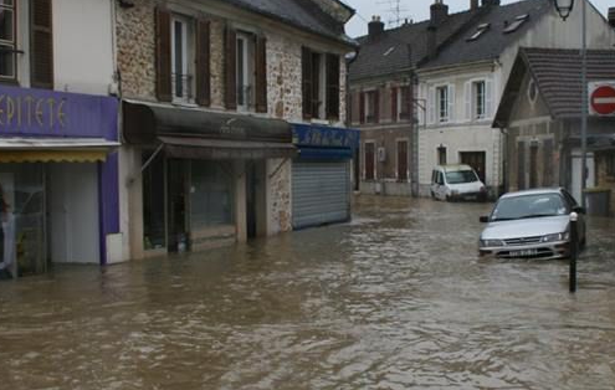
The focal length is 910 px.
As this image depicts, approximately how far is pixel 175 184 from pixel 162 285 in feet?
16.7

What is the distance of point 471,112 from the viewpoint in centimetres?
4014

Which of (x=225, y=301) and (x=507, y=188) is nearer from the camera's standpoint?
(x=225, y=301)

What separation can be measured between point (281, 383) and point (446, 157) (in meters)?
35.4

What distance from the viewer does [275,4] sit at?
22451 mm

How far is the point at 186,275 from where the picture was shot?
14.4 meters

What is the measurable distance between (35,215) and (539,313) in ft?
26.0

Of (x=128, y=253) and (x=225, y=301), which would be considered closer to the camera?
(x=225, y=301)

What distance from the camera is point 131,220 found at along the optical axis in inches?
638

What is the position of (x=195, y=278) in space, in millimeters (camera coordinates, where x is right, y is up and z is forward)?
(-1702, -1276, 13913)

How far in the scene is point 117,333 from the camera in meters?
9.43

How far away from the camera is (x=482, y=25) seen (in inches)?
1676

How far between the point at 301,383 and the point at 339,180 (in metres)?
18.8

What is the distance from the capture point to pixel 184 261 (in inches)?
646

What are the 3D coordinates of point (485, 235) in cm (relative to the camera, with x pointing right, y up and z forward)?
(307, -70, 1584)

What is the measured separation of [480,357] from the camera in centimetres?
822

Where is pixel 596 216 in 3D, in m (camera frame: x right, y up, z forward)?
(7.84, -0.59, 24.84)

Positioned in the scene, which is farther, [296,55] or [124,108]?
[296,55]

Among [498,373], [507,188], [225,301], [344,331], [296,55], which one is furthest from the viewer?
[507,188]

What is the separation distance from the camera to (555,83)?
29.4 metres

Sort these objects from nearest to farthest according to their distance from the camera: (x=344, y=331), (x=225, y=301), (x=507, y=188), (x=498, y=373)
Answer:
(x=498, y=373)
(x=344, y=331)
(x=225, y=301)
(x=507, y=188)

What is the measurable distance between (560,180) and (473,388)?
2277 cm

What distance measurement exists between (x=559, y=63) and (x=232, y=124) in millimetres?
15495
